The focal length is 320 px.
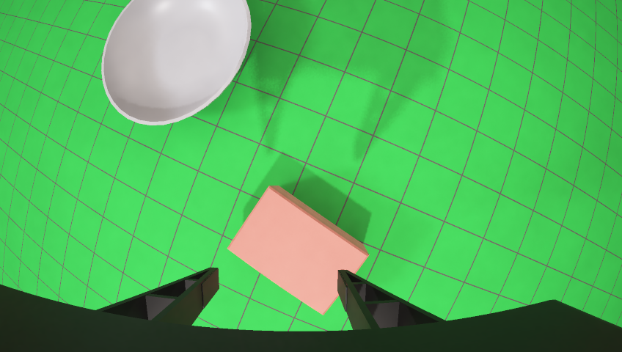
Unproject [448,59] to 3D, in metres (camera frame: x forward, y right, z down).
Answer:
(0.259, 0.125, -0.106)

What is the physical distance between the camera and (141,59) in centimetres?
27.1

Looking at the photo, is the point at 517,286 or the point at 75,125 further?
the point at 75,125

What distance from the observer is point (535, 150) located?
0.823ft

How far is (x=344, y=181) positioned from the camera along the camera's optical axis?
26.2 cm

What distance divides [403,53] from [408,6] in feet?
0.168

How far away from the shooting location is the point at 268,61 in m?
0.269

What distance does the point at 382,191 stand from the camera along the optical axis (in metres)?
0.260

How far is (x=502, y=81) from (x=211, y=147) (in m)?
0.275

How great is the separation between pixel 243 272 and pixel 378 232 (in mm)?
121

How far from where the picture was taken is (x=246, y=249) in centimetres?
22.1

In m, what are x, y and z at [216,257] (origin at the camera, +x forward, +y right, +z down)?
(0.267, -0.084, 0.071)

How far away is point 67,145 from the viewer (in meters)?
0.282

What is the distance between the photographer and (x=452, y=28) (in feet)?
0.851

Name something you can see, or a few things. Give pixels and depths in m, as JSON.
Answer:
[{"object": "block", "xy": [297, 248], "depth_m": 0.219}, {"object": "bowl", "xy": [173, 56], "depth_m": 0.272}]

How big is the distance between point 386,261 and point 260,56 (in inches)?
8.27

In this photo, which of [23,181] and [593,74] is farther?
[23,181]
